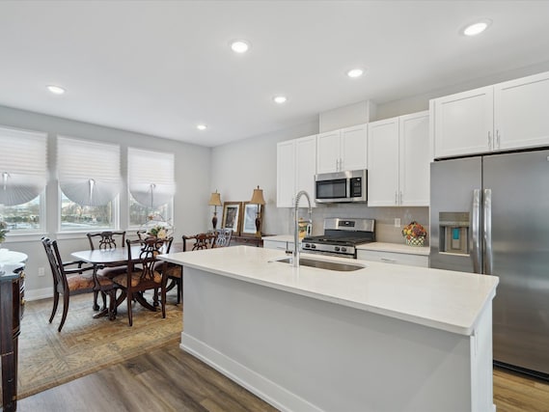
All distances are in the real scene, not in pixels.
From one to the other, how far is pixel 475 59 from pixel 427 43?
0.61m

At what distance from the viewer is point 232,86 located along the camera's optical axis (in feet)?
10.7

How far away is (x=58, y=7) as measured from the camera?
1996mm

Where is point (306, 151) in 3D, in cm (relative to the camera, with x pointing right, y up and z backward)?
(46, 79, -416)

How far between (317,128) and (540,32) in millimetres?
2640

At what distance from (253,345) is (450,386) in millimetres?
1263

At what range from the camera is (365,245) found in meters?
3.37

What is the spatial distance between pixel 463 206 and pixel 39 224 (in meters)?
5.40

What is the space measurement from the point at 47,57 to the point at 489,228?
163 inches

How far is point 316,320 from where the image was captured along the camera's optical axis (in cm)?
172

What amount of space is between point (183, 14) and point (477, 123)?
2583mm

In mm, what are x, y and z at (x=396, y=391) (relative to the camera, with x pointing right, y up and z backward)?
(598, -910, -1422)

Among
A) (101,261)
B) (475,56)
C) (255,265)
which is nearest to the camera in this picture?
(255,265)

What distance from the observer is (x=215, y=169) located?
6281mm

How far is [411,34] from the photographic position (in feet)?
7.42

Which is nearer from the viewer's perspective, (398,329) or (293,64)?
(398,329)

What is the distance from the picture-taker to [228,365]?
7.41 feet

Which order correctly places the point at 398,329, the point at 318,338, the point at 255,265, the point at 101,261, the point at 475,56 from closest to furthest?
the point at 398,329 < the point at 318,338 < the point at 255,265 < the point at 475,56 < the point at 101,261

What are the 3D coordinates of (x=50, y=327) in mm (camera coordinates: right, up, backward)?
(-2438, -1326, -3192)

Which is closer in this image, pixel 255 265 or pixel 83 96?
pixel 255 265

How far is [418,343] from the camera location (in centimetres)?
134

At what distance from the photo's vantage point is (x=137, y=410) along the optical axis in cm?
188
